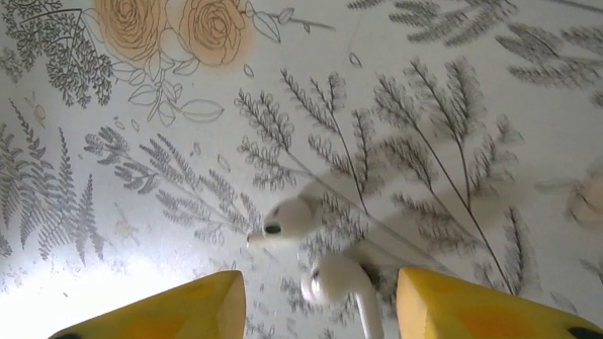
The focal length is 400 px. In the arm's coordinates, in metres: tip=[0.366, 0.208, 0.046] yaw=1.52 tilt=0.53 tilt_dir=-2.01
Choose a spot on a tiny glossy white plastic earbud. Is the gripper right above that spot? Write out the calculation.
Tiny glossy white plastic earbud: pixel (289, 221)
Going straight down, the gripper lands at: (372, 227)
Offset right in the picture ≈ -0.022 m
Offset up in the picture ≈ 0.003 m
Picture right, in the arm's axes = (cos(yaw), sin(yaw)) = (cos(1.52), sin(1.52)) = (0.051, 0.999)
Picture up, in the arm's axes = (-sin(yaw), cos(yaw)) = (-0.999, 0.051)
Move = offset right × picture right + offset up × picture up = -0.022 × (0.051, 0.999) + 0.003 × (-0.999, 0.051) = (-0.004, -0.022) m
New position = tip + move = (0.366, 0.208) + (-0.004, -0.022) = (0.362, 0.186) m
Distance to move = √((-0.004)² + (-0.022)²) = 0.022 m
Lined up (within 0.02 m)? 0.022 ≥ 0.02, so no
